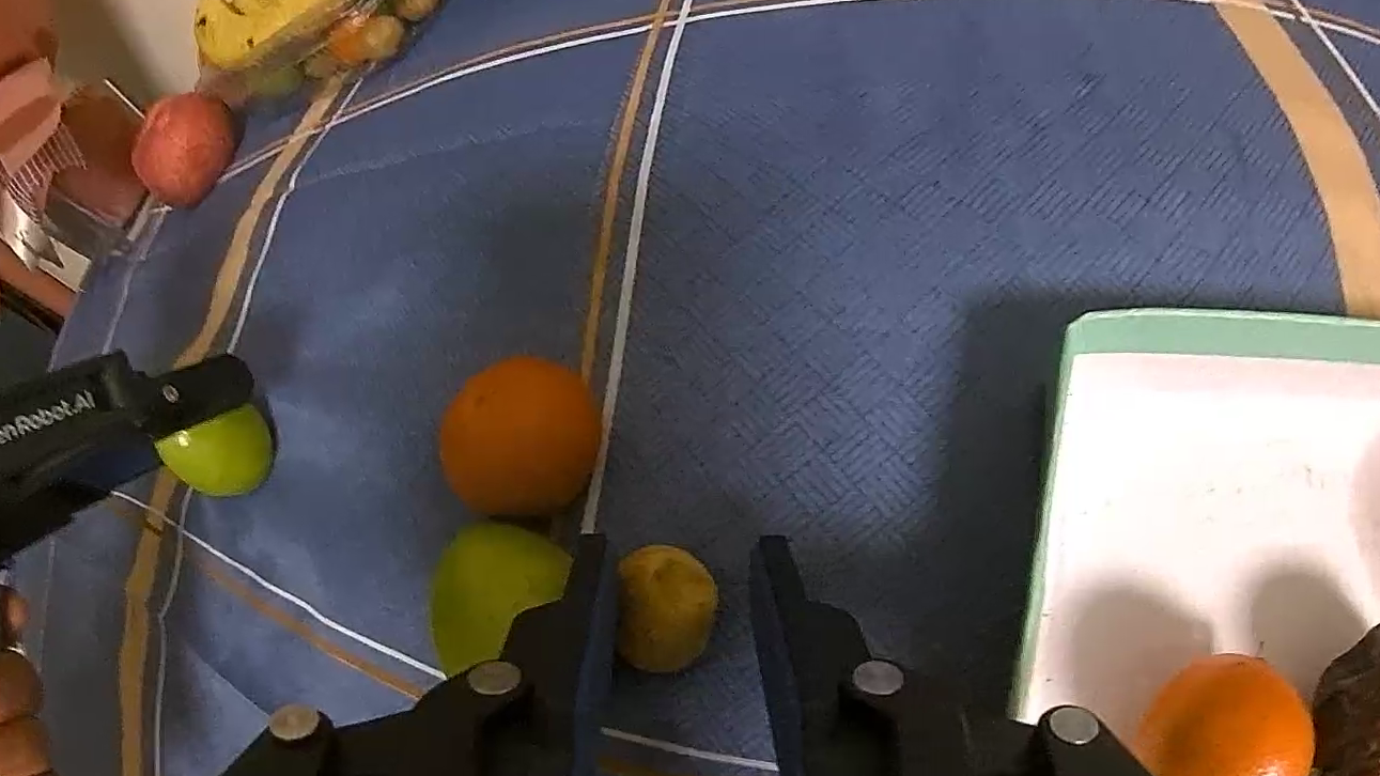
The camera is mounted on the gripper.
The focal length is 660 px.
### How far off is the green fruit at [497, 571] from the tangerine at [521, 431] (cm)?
about 3.1 centimeters

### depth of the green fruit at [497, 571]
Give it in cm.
about 12.5 centimeters

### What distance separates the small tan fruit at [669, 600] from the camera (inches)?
about 4.9 inches

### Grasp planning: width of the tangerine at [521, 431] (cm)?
about 3.7 centimeters

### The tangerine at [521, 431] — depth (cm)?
about 13.9 centimeters

